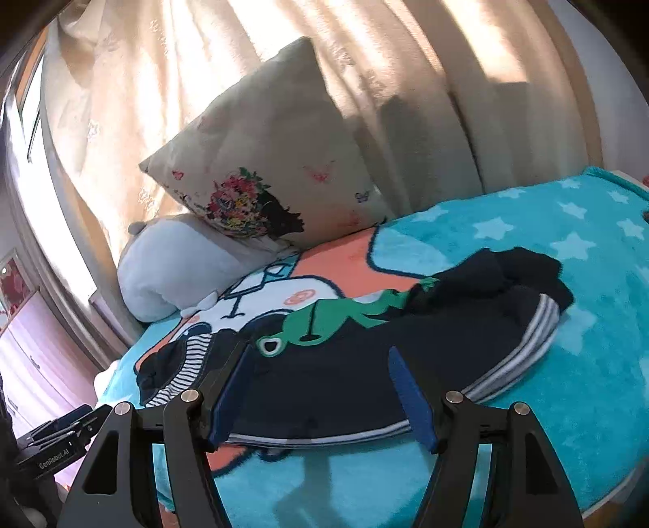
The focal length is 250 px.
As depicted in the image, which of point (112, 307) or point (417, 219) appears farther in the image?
point (112, 307)

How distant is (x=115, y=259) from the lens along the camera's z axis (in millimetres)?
507

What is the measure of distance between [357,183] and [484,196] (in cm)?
20.7

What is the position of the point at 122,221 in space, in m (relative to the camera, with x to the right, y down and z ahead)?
(-0.480, -0.138, 0.451)

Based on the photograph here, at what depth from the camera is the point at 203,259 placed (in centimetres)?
41.7

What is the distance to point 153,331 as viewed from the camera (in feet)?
1.54

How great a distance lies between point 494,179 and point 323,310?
37.1 cm

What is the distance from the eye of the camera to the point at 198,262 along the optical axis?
0.42 meters

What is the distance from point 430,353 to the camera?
14.5 centimetres

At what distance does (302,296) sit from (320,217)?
0.13 meters

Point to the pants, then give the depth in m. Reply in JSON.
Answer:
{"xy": [365, 357], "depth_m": 0.173}

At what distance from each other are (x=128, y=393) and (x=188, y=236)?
30.9 cm

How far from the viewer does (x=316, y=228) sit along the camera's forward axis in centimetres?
39.7

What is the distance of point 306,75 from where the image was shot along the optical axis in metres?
0.23

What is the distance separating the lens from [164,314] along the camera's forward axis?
489 mm

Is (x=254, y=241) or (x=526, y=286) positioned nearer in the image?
(x=526, y=286)

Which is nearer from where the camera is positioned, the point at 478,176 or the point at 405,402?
the point at 405,402

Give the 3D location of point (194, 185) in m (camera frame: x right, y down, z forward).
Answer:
(-0.203, -0.150, 0.343)
